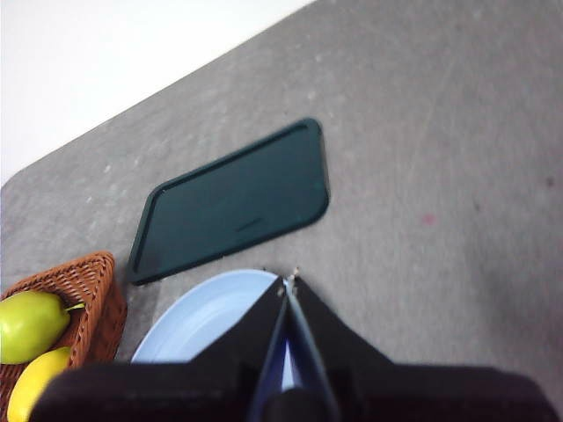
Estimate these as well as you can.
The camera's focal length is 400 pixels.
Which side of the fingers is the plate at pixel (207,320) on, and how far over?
left by 7.9 cm

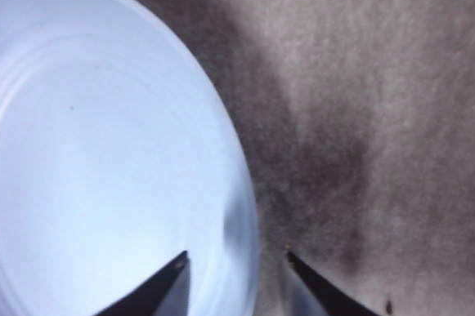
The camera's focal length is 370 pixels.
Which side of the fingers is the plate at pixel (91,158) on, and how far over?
left by 6.5 cm

